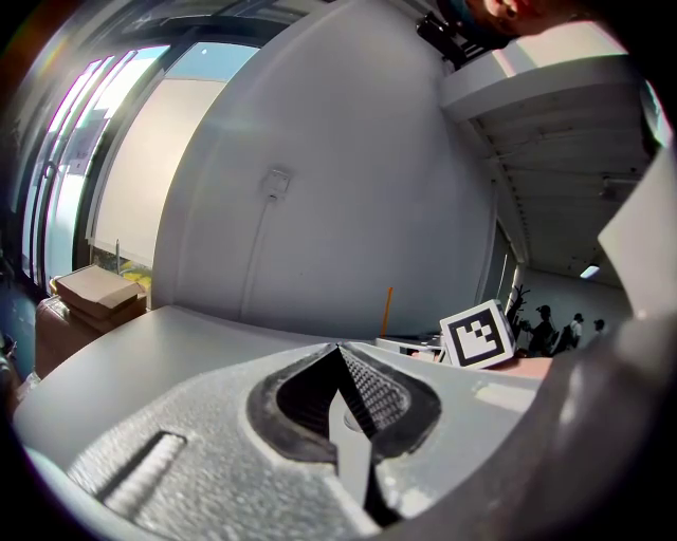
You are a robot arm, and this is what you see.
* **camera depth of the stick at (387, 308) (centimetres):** 80.4
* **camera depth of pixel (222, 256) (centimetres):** 48.3
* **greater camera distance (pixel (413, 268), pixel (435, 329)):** pixel (435, 329)
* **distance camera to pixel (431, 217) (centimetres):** 84.4
